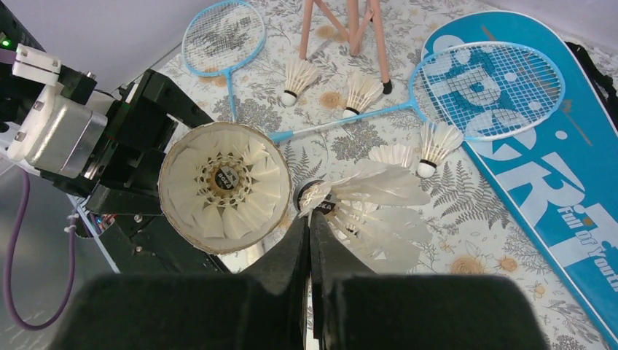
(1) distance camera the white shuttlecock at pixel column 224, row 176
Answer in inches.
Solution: 6.7 inches
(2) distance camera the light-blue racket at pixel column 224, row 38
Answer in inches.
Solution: 28.1 inches
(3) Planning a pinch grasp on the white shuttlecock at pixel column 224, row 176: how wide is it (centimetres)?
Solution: 6.4 centimetres
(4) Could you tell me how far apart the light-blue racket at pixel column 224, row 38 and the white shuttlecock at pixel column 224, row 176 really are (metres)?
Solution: 0.649 metres
